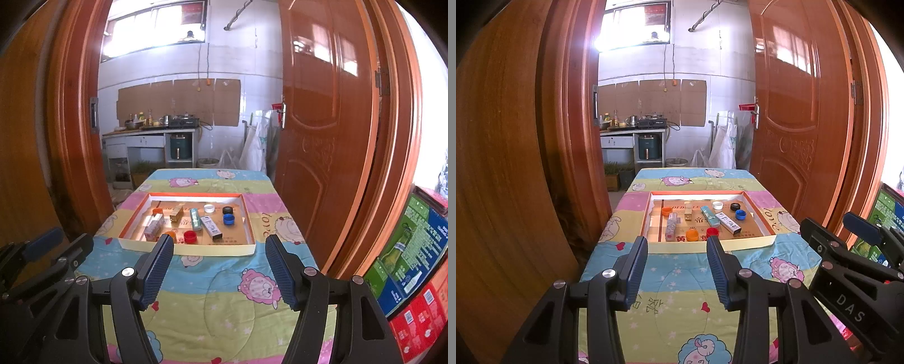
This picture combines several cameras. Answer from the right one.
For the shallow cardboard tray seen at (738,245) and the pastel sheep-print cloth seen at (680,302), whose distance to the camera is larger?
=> The shallow cardboard tray.
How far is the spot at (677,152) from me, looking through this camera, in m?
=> 2.276 metres.
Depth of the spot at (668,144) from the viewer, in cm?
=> 222.2 centimetres.
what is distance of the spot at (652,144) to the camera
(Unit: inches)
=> 74.7 inches.
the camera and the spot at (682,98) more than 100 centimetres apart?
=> Yep.
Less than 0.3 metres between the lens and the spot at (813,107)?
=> Nope.
